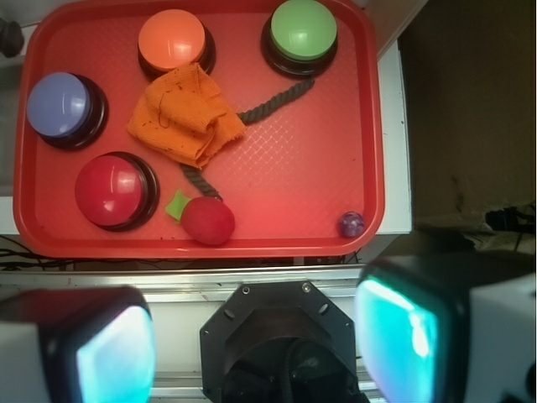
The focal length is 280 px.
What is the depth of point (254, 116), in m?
0.30
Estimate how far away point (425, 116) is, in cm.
30.1
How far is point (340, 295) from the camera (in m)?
0.28
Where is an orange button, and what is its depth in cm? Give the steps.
Position in the image: (172, 39)
Edges: (139, 51), (203, 27)
Span in the image = sqrt((203 - 139)^2 + (51 - 27)^2) = 68 px
True span ≈ 7.2 cm
Depth = focal length * true span / span in the image = 280 * 7.2 / 68 = 29.6 cm
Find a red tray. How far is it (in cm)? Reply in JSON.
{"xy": [319, 151], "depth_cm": 30.5}
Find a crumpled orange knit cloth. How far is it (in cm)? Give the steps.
Position in the image: (185, 117)
Edges: (153, 81), (210, 158)
Span in the image = sqrt((210 - 153)^2 + (158 - 81)^2) = 96 px
True span ≈ 9.3 cm
Depth = focal length * true span / span in the image = 280 * 9.3 / 96 = 27.1 cm
